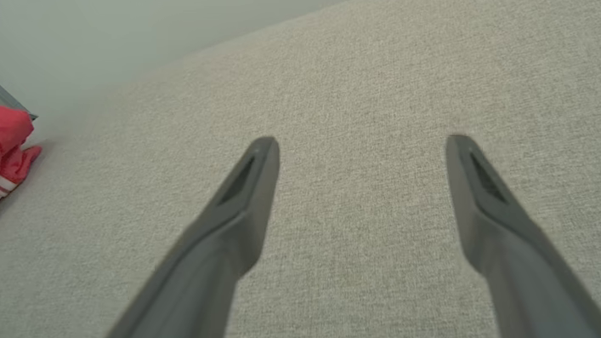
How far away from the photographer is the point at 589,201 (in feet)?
0.65

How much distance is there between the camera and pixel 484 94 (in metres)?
0.27

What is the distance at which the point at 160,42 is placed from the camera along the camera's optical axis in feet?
3.00

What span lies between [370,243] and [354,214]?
23 millimetres

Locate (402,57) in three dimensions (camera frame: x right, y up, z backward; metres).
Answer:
(0.084, 0.091, -0.330)

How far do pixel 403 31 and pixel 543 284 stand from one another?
32.5cm

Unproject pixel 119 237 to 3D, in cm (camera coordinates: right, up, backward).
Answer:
(-13.8, -5.1, -34.8)

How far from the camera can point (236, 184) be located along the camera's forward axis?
0.09m

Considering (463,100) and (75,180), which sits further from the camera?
(75,180)

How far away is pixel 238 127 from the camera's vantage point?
367mm

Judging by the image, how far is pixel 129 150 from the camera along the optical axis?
429 millimetres

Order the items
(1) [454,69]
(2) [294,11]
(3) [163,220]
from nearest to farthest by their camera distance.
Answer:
(1) [454,69]
(3) [163,220]
(2) [294,11]

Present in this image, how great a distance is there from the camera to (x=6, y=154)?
1.628 ft

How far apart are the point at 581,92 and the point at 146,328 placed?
10.34 inches

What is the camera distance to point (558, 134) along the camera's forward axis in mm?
224

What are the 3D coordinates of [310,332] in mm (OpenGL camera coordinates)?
(6, -84, -231)

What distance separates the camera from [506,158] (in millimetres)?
230

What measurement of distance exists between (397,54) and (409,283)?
19.4 cm

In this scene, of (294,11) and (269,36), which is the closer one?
(269,36)

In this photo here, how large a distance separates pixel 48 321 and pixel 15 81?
946mm

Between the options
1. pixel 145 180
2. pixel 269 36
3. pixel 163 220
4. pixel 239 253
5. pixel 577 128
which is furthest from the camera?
pixel 269 36

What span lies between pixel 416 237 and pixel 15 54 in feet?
3.59

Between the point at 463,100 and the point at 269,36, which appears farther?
the point at 269,36
